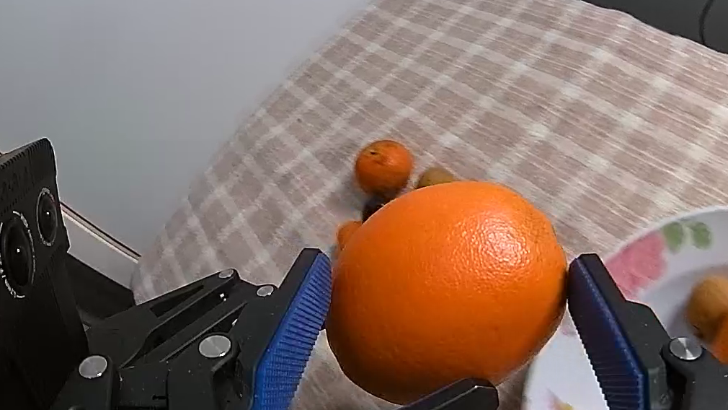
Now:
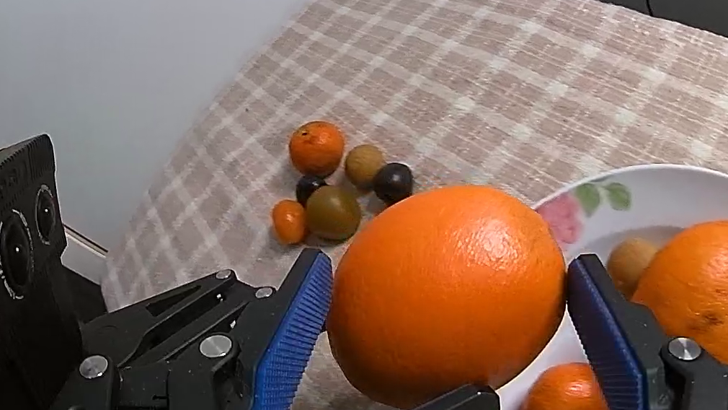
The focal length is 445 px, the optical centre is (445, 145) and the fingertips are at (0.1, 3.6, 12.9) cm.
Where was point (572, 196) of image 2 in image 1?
[660, 235]
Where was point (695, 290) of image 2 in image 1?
out of view
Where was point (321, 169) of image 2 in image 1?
[388, 191]
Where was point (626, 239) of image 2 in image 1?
[707, 277]
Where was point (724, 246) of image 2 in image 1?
out of view
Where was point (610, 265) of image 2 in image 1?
[691, 301]
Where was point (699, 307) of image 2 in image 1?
out of view
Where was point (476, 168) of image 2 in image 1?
[553, 198]
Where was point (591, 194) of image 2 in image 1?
[676, 233]
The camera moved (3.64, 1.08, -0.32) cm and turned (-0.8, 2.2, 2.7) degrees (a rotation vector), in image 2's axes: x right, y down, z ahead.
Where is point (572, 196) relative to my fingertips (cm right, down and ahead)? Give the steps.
Match in image 1: (660, 235)
Lens distortion: too large to triangulate
Depth ≈ 19.2 cm
Right of the camera ≈ 5.7 cm
Down from the camera ≈ 2.3 cm
From the fingertips = (right, down, depth) − fingertips = (5.7, 2.3, 19.2) − (0.1, 3.6, 12.9) = (5.6, -1.3, 6.3) cm
Is that point where the fingertips would close? no
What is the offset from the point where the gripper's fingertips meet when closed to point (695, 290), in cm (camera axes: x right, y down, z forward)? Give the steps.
Match in image 1: out of view, so can't triangulate
Depth ≈ 11.9 cm
Right of the camera ≈ 7.9 cm
Down from the camera ≈ 4.6 cm
From the fingertips = (right, down, depth) − fingertips = (7.9, 4.6, 11.9) − (0.1, 3.6, 12.9) = (7.8, 1.0, -1.0) cm
Is that point where the fingertips would close? no
